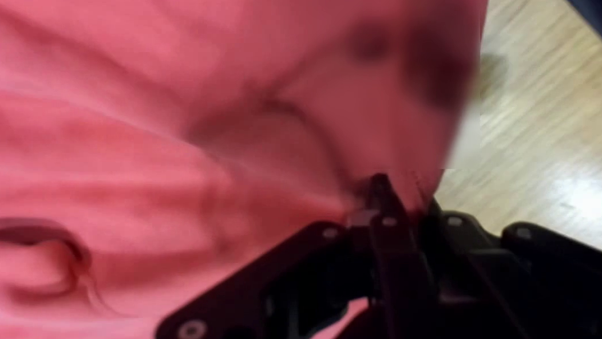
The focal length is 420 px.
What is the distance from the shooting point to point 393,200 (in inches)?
5.59

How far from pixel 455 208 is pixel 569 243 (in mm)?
127

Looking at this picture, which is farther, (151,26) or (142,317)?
(142,317)

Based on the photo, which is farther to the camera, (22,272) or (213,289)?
(22,272)

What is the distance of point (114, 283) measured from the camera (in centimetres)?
22.9

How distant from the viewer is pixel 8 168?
0.206 m

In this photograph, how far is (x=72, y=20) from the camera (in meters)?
0.178

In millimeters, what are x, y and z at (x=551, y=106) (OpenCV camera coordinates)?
(128, -32, 209)

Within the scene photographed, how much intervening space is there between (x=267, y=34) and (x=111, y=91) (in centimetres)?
7.4

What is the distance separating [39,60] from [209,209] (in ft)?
0.321

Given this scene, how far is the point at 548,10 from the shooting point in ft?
0.626

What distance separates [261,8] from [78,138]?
0.105 meters

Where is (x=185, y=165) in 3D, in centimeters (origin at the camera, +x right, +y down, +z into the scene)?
(-5.5, -0.2, 20.3)

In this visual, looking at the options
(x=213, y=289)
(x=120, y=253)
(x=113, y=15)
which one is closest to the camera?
(x=213, y=289)

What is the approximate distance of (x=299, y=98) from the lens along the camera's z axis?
18.7cm

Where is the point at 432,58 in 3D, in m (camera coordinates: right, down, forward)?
(0.059, -0.050, 0.184)

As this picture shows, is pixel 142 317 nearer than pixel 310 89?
No

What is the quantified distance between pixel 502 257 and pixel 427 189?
2.10 inches

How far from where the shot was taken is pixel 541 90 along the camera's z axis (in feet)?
0.676

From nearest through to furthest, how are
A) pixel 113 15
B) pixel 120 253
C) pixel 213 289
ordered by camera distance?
pixel 213 289 → pixel 113 15 → pixel 120 253

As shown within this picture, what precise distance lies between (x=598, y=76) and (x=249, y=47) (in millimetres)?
170

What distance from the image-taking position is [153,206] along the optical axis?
0.210m

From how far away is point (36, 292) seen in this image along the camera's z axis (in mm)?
233
